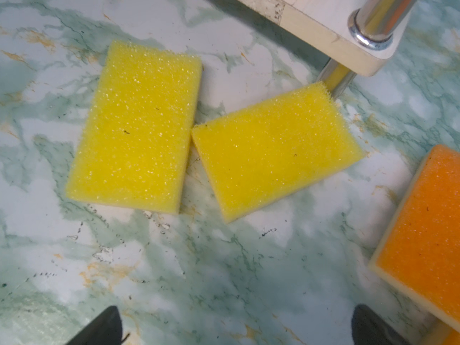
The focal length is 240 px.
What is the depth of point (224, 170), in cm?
16.5
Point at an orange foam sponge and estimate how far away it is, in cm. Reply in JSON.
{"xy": [449, 248], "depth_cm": 16.0}
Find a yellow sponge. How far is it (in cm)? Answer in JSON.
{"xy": [128, 168], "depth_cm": 15.5}
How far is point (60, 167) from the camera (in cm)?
17.0
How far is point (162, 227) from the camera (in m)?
0.168
